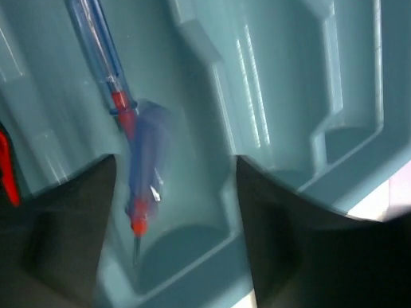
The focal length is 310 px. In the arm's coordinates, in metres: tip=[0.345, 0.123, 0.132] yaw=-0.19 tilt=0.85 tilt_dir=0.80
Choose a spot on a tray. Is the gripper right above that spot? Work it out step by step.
Tray: at (345, 139)
Spot straight below the gripper: (99, 120)
Offset right in the picture: about 0.291 m
Offset up in the picture: about -0.051 m
Picture right, in the arm's axes = (cos(yaw), sin(yaw)) = (cos(-0.19), sin(-0.19)) = (0.982, -0.189)
Picture up, in the arm's axes = (-sin(yaw), cos(yaw)) = (0.189, 0.982)
Move = offset right * picture right + offset up * picture up = 0.291 * (0.982, -0.189) + (-0.051) * (0.189, 0.982) = (0.276, -0.105) m
Target = tip + move = (0.345, 0.123) + (0.276, -0.105) = (0.621, 0.018) m
Length of the move = sqrt(0.276^2 + (-0.105)^2) = 0.295 m
Lined up (within 0.02 m)? 0.295 >= 0.02, so no
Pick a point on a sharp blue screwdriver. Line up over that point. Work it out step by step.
Sharp blue screwdriver: at (98, 35)
Spot straight below the gripper: (99, 120)
Offset right in the picture: about 0.001 m
Offset up in the picture: about 0.065 m
Picture right, in the arm's axes = (cos(yaw), sin(yaw)) = (cos(-0.19), sin(-0.19)) = (0.982, -0.189)
Picture up, in the arm's axes = (-sin(yaw), cos(yaw)) = (0.189, 0.982)
Move = offset right * picture right + offset up * picture up = 0.001 * (0.982, -0.189) + 0.065 * (0.189, 0.982) = (0.013, 0.064) m
Target = tip + move = (0.345, 0.123) + (0.013, 0.064) = (0.358, 0.187) m
Length of the move = sqrt(0.013^2 + 0.064^2) = 0.065 m
Already lined up (within 0.02 m)? 0.065 >= 0.02, so no
